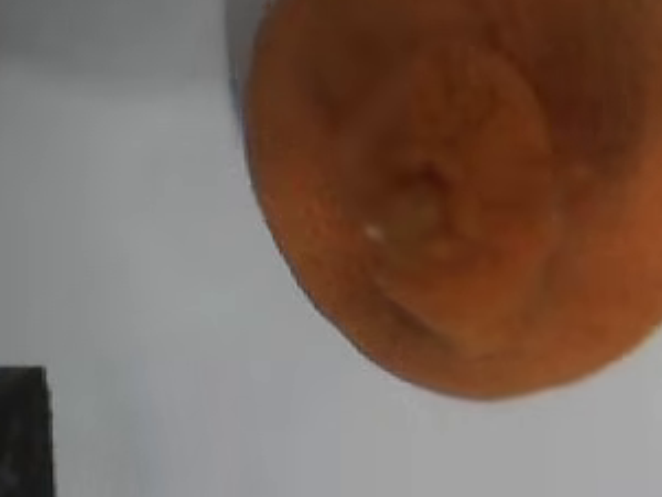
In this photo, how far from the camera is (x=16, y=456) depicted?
4.47 inches

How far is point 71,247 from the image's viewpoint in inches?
7.66

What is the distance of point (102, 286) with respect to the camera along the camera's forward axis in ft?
0.642

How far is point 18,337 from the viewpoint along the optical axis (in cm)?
20.1

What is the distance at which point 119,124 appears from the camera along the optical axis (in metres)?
0.186

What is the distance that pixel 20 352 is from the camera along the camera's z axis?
20.2 centimetres

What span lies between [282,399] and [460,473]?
1.29 inches

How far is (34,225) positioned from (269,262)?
0.132ft

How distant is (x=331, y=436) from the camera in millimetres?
197

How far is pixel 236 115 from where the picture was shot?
0.182 meters

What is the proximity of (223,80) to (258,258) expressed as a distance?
0.030 meters

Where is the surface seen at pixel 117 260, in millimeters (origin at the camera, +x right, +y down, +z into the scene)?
(-36, 2, 194)

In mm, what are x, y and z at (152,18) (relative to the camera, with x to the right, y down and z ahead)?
(-28, -37, 180)

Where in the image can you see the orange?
(489, 141)
